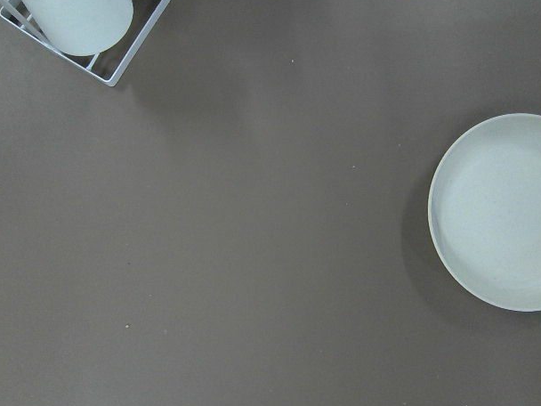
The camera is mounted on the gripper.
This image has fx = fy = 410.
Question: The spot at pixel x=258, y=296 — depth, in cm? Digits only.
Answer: 41.9

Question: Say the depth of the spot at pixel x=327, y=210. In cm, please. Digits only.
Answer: 42.8

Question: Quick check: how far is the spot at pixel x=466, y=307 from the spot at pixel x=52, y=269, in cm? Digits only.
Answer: 42.4

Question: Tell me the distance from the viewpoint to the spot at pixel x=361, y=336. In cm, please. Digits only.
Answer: 42.3

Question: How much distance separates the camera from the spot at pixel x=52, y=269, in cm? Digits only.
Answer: 40.9

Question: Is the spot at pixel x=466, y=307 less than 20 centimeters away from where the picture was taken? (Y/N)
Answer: N

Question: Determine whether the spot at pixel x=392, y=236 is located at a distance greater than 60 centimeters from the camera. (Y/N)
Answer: N

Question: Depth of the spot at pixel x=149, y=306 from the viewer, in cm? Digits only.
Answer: 41.2

